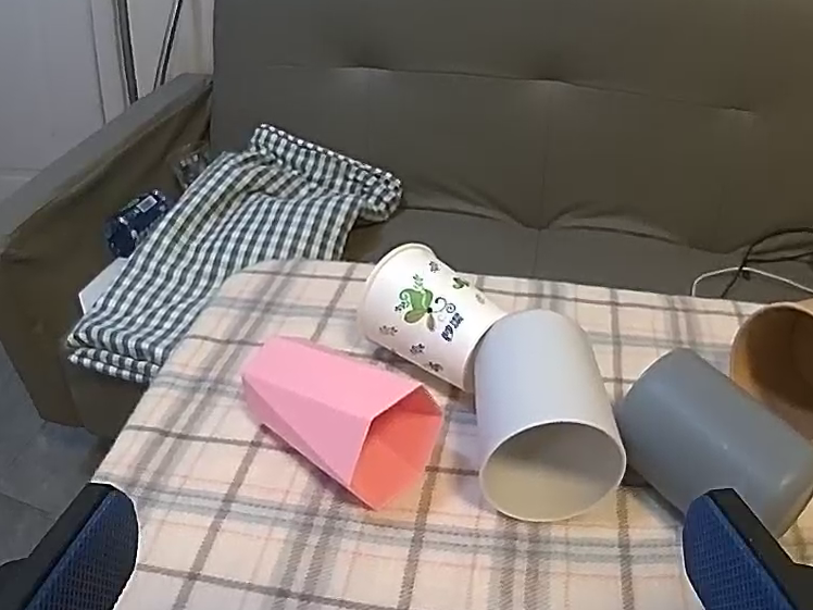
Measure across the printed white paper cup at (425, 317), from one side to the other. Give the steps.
Real span ≈ 5.9 cm
Opposite edges: (404, 358), (451, 270)
Span in the image = √((451 − 404)² + (358 − 270)²) = 100 px
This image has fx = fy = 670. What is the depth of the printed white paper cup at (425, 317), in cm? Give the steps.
Distance from the camera = focal length × real span ÷ span in the image = 670 × 5.9 ÷ 100 = 39.5 cm
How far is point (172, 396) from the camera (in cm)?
39.3
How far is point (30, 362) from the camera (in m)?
0.818
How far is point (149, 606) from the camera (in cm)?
26.9
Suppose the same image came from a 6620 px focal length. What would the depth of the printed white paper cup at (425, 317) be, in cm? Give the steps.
Distance from the camera = focal length × real span ÷ span in the image = 6620 × 5.9 ÷ 100 = 390.6 cm
